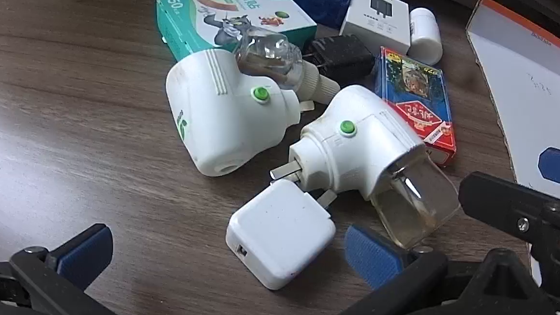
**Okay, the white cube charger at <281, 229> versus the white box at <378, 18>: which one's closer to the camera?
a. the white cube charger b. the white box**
a

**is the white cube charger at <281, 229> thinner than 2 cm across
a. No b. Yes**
a

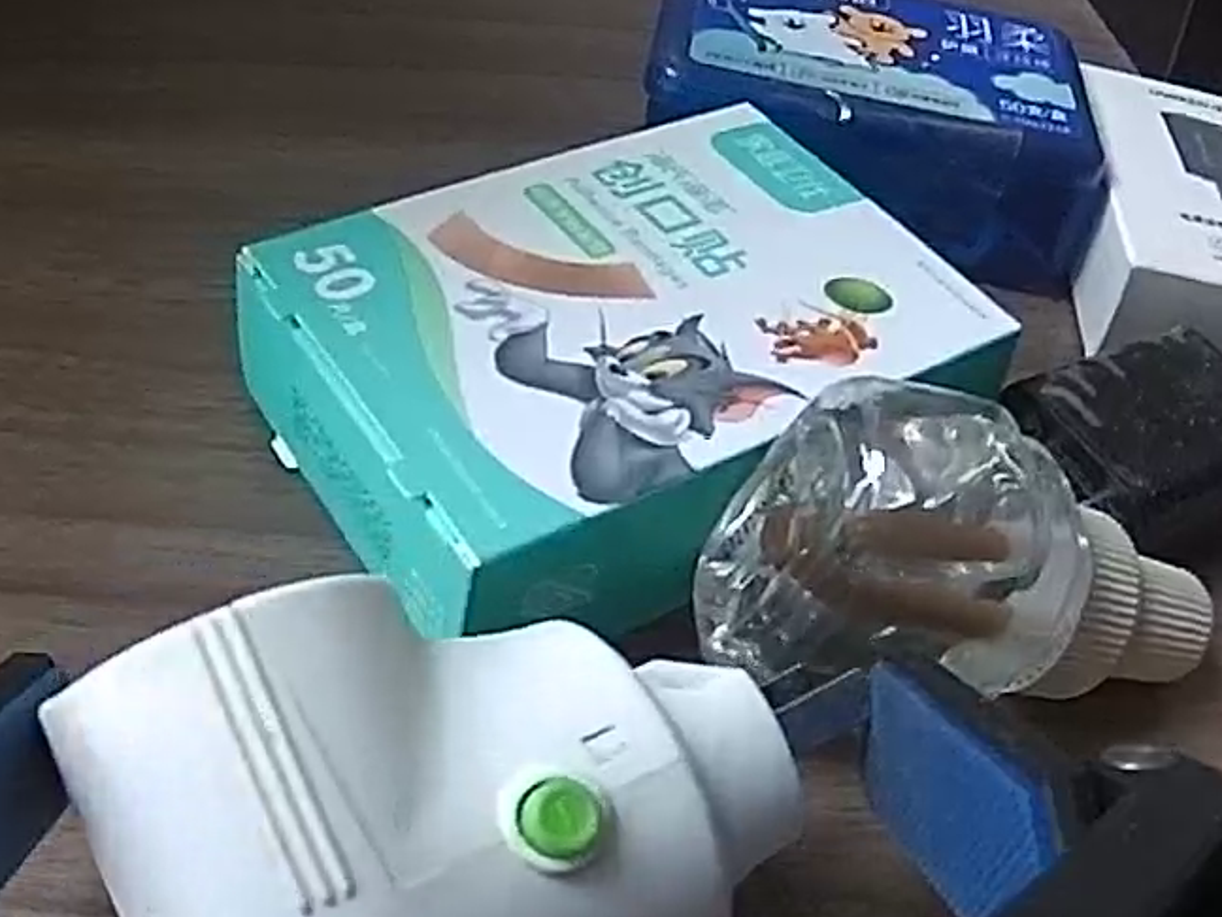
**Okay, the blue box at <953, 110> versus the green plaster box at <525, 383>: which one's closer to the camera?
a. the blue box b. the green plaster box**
b

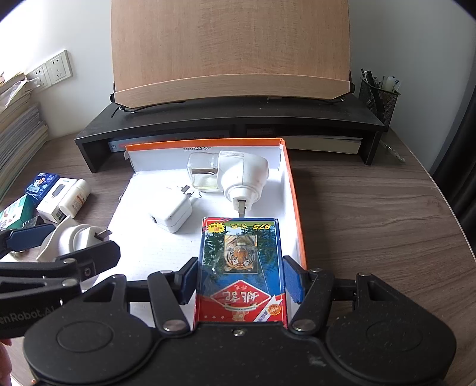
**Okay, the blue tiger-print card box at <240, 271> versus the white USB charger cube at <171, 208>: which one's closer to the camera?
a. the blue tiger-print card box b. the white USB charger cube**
a

